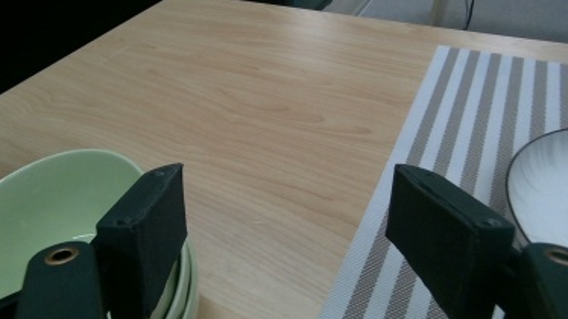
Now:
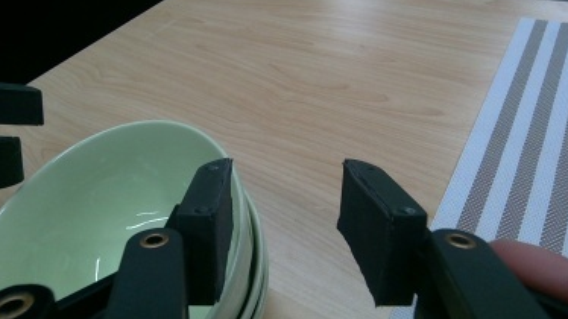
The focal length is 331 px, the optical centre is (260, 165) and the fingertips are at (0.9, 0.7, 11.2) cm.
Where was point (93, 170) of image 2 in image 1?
[30, 197]
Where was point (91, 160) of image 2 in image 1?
[28, 187]
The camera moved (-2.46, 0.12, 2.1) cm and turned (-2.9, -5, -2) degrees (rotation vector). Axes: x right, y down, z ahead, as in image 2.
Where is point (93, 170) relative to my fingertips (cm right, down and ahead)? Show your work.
Match in image 1: (30, 197)
Lens distortion: small
With the camera's turn undone = (30, 197) rotated by (2.9, 5, 2) degrees = (70, 172)
Parallax in x = 70 − 93 = -23 px
Pixels from centre = 70 − 260 = -190 px
Depth = (focal length × move right − pixels from centre × move ahead) / parallax = (331 × (-2.46) − (-190) × 2.1) / (-23) = (-814.26 − (-399)) / (-23) = -415.26 / (-23) = 18.1 cm
Right of the camera = (x − centre x) × depth / focal length = (93 − 260) × 18.1 / 331 = -9.1 cm
Down from the camera = (y − centre y) × depth / focal length = (170 − 165) × 18.1 / 331 = 0.3 cm
Offset = (right, down, depth) − fingertips = (-9.1, 0.3, 18.1) − (0.9, 0.7, 11.2) = (-10.0, -0.4, 6.9) cm
Would the fingertips close on that exact spot? no
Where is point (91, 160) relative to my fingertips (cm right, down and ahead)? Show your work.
Match in image 1: (28, 187)
Lens distortion: small, but there's too little parallax to triangulate reliably
Depth by eye ≈ 16.9 cm
Right of the camera = (x − centre x) × depth / focal length = (91 − 260) × 16.9 / 331 = -8.6 cm
Down from the camera = (y − centre y) × depth / focal length = (160 − 165) × 16.9 / 331 = -0.3 cm
Offset = (right, down, depth) − fingertips = (-8.6, -0.3, 16.9) − (0.9, 0.7, 11.2) = (-9.5, -1.0, 5.7) cm
Would the fingertips close on that exact spot? no
